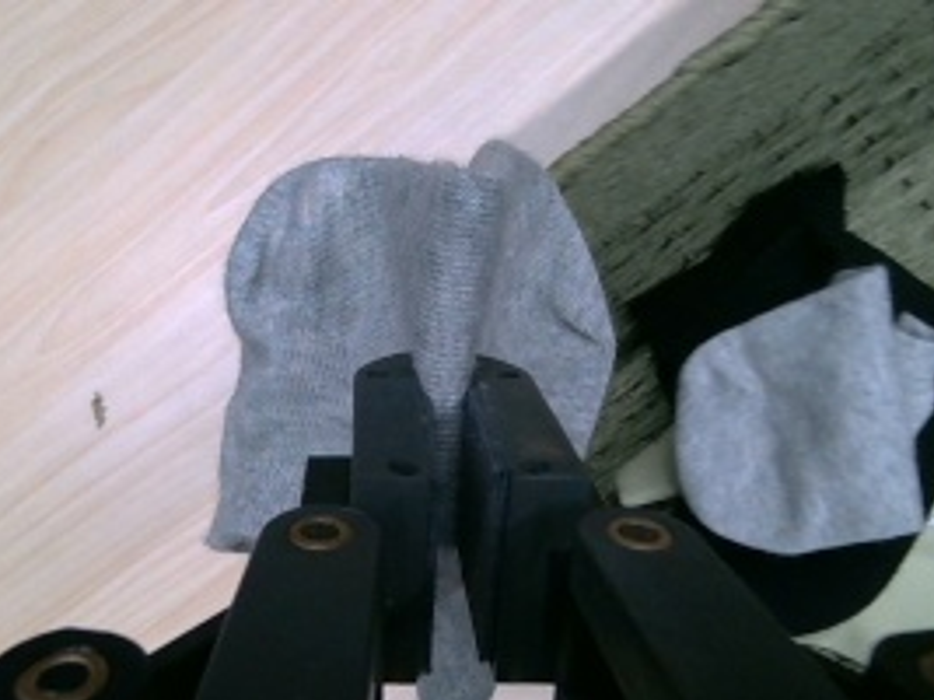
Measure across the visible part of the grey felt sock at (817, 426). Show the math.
Physical size: about 7.5 cm
Edges: (795, 302), (838, 543)
Size in the image = sqrt((838 - 795)^2 + (543 - 302)^2) = 245 px
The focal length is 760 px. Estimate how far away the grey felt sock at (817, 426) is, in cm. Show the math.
Depth = focal length * physical size / size in the image = 760 * 7.5 / 245 = 23.3 cm
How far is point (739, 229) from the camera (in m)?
0.29
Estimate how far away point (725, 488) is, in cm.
24.2
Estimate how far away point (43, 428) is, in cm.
34.0
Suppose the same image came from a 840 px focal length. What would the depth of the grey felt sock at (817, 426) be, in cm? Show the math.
Depth = focal length * physical size / size in the image = 840 * 7.5 / 245 = 25.7 cm
